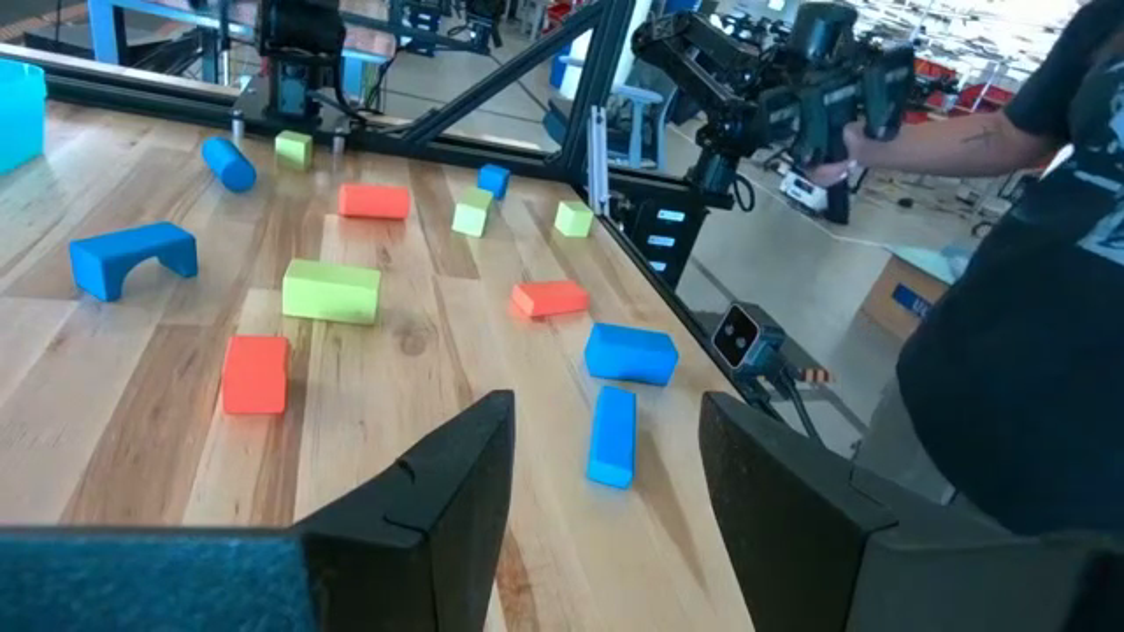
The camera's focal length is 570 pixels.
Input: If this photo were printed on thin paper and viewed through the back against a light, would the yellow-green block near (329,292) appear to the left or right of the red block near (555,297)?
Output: right
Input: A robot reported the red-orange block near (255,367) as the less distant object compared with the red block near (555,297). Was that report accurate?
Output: yes
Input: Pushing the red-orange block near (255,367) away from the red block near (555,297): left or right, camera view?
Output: left
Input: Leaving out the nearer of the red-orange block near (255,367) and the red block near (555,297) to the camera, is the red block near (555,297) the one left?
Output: yes
